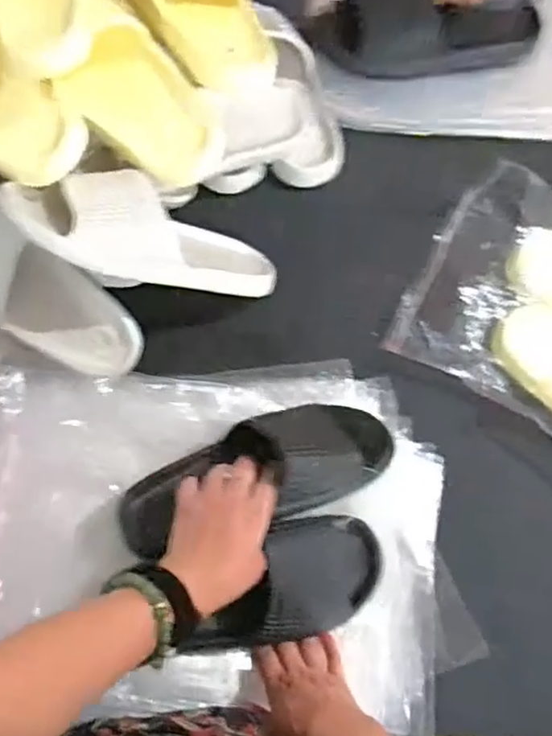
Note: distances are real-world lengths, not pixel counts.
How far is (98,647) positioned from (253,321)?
0.44 m

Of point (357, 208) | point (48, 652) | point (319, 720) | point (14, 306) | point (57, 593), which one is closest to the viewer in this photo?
point (48, 652)

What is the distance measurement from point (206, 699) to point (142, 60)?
1.990ft

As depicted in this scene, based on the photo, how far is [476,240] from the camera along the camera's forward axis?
2.638 ft

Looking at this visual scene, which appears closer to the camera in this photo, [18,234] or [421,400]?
[18,234]

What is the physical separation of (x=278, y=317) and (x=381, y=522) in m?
0.26

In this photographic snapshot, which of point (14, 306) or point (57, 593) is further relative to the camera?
point (14, 306)

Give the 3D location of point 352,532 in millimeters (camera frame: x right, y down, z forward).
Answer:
(71, 160, 606)

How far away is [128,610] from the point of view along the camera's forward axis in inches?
16.50

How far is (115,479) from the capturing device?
23.13 inches

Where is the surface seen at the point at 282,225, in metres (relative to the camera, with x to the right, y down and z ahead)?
(0.002, -0.161, 0.804)

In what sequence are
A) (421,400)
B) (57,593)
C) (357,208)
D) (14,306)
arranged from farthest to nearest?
(357,208) > (421,400) > (14,306) > (57,593)

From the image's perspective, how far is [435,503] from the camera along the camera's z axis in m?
0.68

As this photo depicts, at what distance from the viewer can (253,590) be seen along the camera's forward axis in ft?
1.70

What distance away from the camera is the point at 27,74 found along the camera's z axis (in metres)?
0.60

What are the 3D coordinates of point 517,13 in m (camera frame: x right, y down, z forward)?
(0.267, -0.395, 0.876)

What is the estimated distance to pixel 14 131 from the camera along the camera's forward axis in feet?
2.05

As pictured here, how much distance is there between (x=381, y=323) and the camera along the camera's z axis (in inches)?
30.05

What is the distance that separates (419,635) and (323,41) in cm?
70.4

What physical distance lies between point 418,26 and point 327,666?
2.440ft

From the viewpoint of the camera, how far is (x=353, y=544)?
23.73 inches

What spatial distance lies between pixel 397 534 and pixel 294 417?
16.7 cm

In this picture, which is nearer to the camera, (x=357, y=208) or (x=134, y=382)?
(x=134, y=382)
